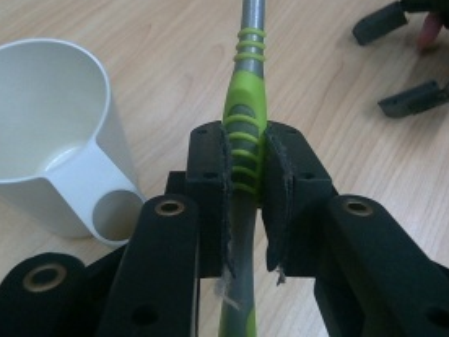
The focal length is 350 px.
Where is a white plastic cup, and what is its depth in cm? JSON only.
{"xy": [20, 121], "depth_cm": 19.8}
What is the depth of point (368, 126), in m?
0.267
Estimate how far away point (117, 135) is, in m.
0.173
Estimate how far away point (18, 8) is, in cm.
31.3
